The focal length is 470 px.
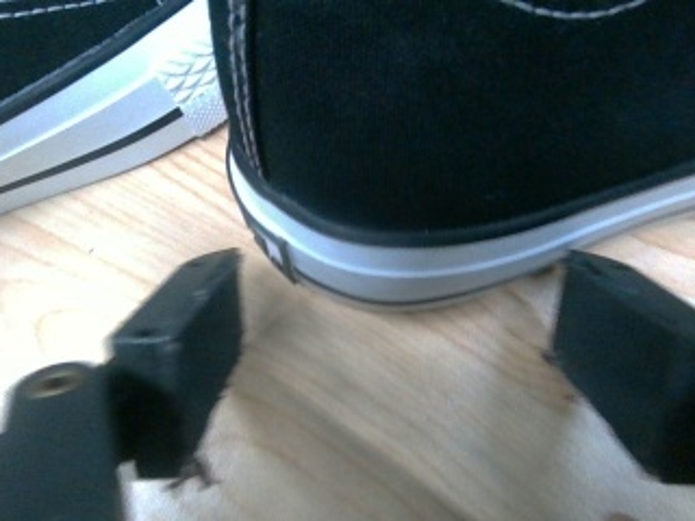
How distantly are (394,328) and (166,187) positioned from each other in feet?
0.233

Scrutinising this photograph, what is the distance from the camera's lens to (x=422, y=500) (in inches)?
3.65

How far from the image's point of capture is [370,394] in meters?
0.102

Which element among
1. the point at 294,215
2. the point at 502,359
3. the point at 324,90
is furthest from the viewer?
the point at 502,359

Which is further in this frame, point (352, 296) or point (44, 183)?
point (44, 183)

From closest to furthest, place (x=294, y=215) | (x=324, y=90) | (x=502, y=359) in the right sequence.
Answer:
(x=324, y=90) < (x=294, y=215) < (x=502, y=359)

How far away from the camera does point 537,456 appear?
0.314ft

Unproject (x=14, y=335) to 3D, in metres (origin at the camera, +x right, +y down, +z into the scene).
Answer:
(-0.077, 0.017, 0.109)

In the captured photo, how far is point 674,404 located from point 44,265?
0.132 meters

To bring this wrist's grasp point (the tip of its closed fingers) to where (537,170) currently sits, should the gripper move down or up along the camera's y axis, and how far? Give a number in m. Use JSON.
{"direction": "up", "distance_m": 0.021}

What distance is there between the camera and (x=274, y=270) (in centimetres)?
11.5

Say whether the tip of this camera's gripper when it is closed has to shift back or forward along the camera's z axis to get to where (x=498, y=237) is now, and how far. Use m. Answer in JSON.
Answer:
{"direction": "back", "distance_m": 0.029}

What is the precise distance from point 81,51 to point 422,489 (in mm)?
115

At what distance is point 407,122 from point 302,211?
0.026 meters

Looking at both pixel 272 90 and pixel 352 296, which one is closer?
pixel 272 90

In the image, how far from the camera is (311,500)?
0.306 feet

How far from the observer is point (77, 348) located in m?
0.108

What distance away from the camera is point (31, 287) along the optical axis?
0.114m

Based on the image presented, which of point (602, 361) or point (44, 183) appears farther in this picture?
point (44, 183)

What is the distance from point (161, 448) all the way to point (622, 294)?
2.87 inches

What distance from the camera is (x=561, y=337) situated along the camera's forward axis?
3.49 inches

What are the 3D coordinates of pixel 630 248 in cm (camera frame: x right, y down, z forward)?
(6.9, -0.3, 11.4)

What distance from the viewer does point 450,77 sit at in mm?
62

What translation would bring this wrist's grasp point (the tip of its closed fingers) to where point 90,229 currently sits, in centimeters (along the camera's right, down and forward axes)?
(-7.6, -1.4, 0.9)

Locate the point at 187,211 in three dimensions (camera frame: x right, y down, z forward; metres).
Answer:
(-0.041, -0.013, 0.123)

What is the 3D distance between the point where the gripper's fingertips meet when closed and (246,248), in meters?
0.036

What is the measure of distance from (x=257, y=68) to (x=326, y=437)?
72 mm
